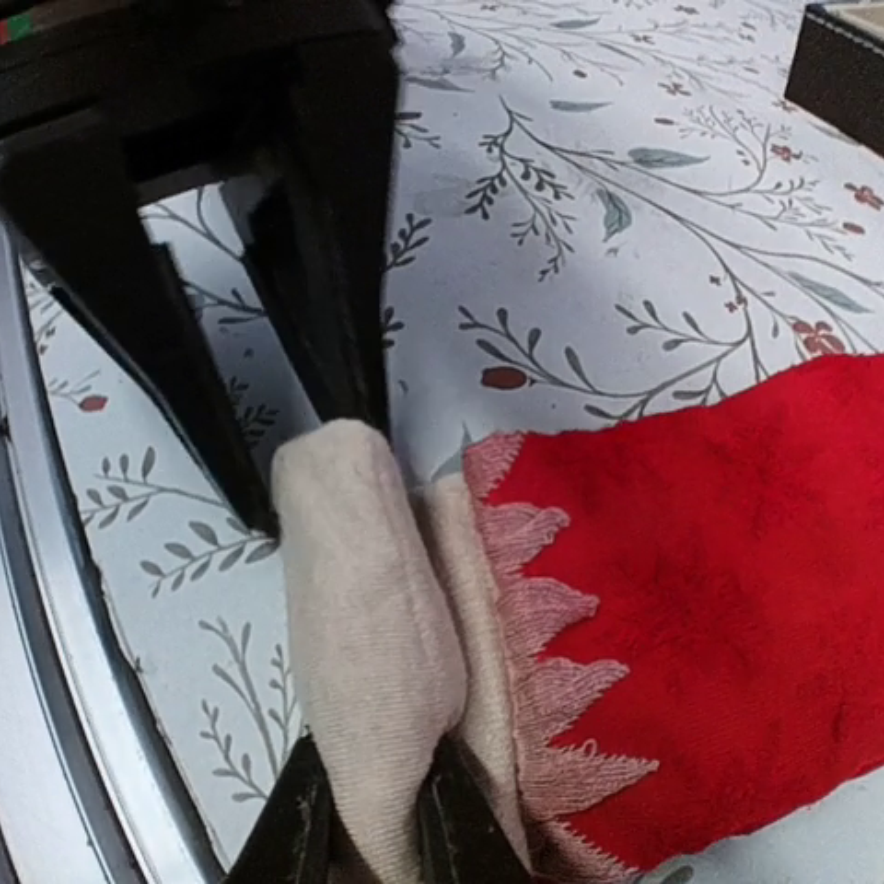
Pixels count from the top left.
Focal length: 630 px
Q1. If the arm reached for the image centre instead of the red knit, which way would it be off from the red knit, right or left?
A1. left

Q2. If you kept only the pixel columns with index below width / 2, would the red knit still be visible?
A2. no

